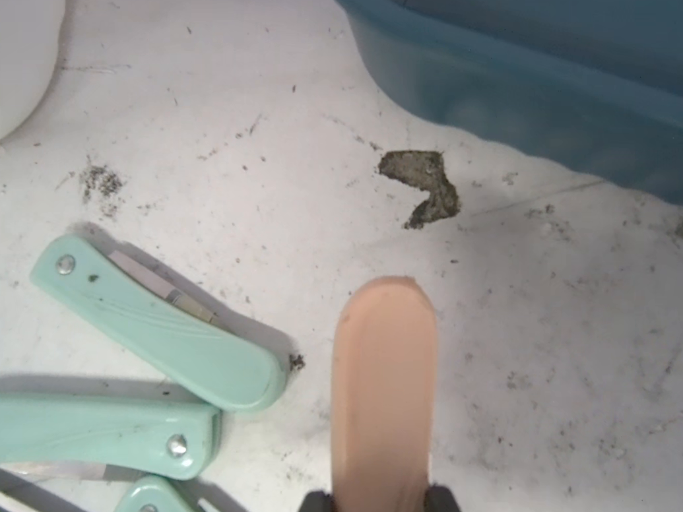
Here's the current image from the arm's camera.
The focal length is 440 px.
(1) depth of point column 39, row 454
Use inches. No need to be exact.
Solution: It's 6 inches away.
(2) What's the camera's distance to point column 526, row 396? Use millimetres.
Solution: Its depth is about 140 millimetres.
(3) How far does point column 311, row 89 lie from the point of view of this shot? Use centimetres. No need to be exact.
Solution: About 17 centimetres.
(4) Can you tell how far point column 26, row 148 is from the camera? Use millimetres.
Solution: Close to 185 millimetres.
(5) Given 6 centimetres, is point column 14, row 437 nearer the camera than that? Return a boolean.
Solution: false
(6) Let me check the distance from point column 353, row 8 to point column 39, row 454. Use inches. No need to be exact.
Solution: The distance is about 6 inches.
